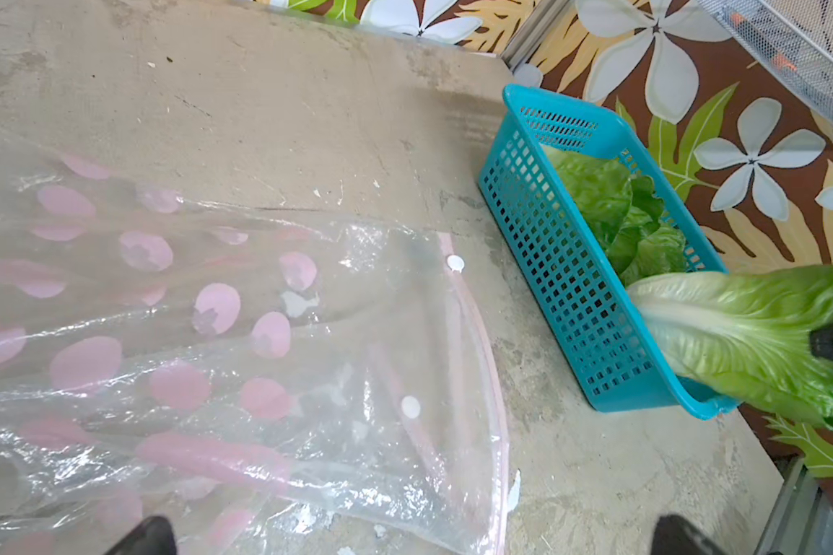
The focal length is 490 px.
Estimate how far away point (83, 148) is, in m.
0.332
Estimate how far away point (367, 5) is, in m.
0.648
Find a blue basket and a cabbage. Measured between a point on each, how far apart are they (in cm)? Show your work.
Blue basket: pixel (618, 361), depth ≈ 44.0 cm
Cabbage: pixel (733, 325), depth ≈ 38.9 cm
Offset across the image ≈ 8.0 cm
Depth offset = 44.0 - 38.9 = 5.1 cm
Total distance = √(offset across the image² + depth offset²) = √(8.0² + 5.1²) = 9.5 cm
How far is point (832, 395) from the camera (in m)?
0.350
